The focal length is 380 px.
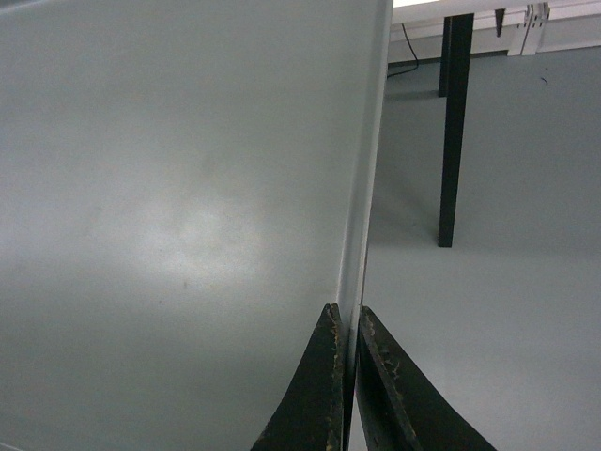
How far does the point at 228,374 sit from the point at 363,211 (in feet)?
0.20

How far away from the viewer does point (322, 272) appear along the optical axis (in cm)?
11.0

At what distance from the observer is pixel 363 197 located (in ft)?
0.38

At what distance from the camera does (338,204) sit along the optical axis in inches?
4.60

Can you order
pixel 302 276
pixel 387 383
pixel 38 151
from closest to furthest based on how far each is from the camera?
pixel 387 383 < pixel 302 276 < pixel 38 151

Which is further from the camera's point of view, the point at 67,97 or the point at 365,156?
the point at 67,97

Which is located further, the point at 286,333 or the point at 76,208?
the point at 76,208

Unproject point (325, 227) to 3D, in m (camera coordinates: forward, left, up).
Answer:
(0.115, -0.006, 0.001)

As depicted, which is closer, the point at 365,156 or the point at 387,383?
the point at 387,383

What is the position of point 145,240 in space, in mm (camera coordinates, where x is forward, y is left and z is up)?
(135, 58, -3)

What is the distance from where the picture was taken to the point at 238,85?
0.15 m

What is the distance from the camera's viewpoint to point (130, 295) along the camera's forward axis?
12.9 cm

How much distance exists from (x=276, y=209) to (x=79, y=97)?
0.407 feet

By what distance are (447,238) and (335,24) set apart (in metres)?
0.92

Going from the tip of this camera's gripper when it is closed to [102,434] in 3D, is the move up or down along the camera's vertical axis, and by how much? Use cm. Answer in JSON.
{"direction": "down", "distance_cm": 4.0}

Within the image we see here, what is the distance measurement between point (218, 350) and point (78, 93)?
14.6 centimetres

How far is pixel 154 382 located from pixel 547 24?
1428 mm

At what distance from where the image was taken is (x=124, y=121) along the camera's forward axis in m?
0.16

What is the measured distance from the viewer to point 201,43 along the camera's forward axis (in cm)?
16.4

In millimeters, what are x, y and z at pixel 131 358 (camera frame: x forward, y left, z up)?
(121, 57, -41)

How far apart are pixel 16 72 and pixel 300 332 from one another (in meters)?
0.22

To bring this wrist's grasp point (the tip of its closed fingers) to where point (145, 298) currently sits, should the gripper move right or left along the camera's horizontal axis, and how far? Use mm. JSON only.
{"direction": "left", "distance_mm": 64}

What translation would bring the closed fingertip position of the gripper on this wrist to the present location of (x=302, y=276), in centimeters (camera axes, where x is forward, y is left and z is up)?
(1.1, 1.0, 1.0)

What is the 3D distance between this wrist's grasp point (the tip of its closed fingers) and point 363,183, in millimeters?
42

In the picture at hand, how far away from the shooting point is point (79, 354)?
0.420ft

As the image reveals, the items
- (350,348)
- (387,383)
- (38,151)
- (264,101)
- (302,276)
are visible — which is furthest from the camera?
(38,151)

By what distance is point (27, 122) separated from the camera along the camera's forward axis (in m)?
0.18
